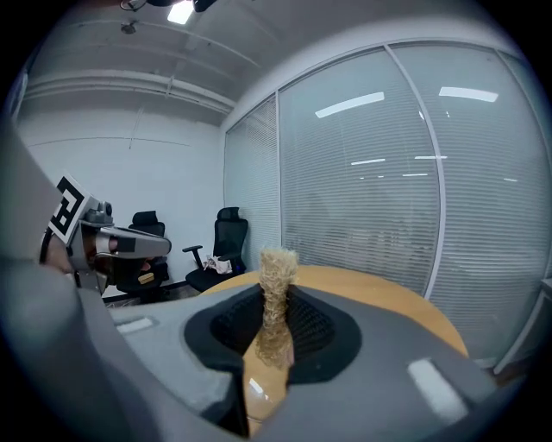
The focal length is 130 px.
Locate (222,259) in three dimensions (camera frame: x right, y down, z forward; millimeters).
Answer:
(-454, 328, 1026)

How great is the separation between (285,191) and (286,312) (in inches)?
41.54

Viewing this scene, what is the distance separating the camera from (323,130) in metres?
0.815

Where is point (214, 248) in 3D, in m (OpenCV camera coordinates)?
(-0.801, 0.354, 1.554)

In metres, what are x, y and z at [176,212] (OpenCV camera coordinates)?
(-1.405, -0.109, 1.554)

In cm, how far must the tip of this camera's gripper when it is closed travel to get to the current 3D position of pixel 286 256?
2.7

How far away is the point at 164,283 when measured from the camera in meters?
1.380

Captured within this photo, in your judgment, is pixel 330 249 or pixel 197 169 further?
pixel 197 169

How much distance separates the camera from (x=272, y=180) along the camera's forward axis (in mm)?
1184

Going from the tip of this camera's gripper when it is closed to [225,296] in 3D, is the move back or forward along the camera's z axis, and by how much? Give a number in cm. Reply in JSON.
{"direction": "back", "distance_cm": 2.7}

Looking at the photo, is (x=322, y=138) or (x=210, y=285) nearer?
(x=322, y=138)

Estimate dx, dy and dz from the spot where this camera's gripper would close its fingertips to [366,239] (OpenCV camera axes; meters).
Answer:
(0.553, 0.062, 0.586)

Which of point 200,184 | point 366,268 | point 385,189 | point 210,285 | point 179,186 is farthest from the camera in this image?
point 200,184

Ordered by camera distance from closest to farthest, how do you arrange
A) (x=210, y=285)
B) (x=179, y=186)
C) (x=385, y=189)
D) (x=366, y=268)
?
(x=385, y=189) < (x=366, y=268) < (x=210, y=285) < (x=179, y=186)

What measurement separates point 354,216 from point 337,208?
4.86 inches

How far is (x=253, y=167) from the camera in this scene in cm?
137.3

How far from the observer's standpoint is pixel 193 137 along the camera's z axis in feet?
5.410

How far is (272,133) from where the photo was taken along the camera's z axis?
1.140 m

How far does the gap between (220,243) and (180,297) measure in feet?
3.088

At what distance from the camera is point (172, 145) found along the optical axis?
1.447 metres

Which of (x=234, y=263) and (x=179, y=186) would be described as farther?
(x=179, y=186)

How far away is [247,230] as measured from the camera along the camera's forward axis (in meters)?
1.528

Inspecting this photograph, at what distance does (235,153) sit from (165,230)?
4.723ft

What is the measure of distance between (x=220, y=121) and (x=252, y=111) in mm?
991

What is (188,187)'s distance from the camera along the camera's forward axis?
5.431 feet

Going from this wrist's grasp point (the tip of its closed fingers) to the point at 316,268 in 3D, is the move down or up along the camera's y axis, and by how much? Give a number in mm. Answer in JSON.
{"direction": "down", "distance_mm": 257}

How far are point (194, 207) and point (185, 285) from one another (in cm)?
118.1
